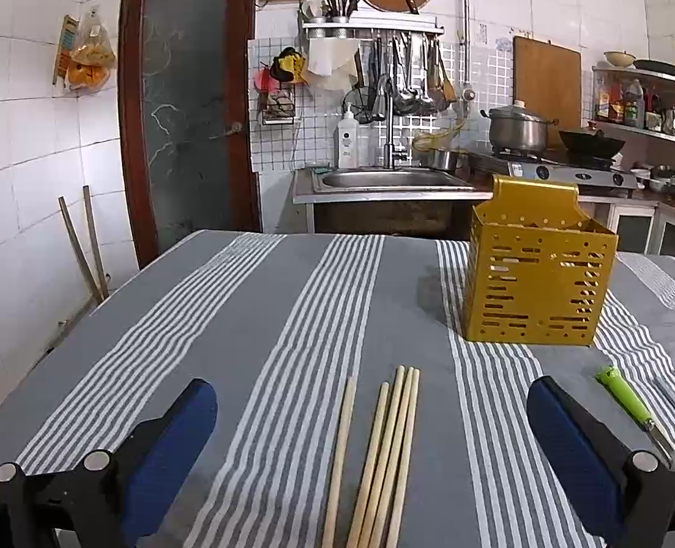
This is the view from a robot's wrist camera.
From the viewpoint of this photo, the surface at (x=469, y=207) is 1.205 metres away.
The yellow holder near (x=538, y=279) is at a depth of 0.337 metres.
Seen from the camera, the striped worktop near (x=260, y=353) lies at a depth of 0.366 metres.
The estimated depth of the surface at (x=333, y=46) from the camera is 1.272 metres.
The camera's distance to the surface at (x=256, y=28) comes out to 1.341 metres.
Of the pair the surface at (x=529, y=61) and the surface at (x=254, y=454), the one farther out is the surface at (x=529, y=61).
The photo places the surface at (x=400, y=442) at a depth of 0.255 metres.
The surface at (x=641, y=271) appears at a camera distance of 0.506 metres.
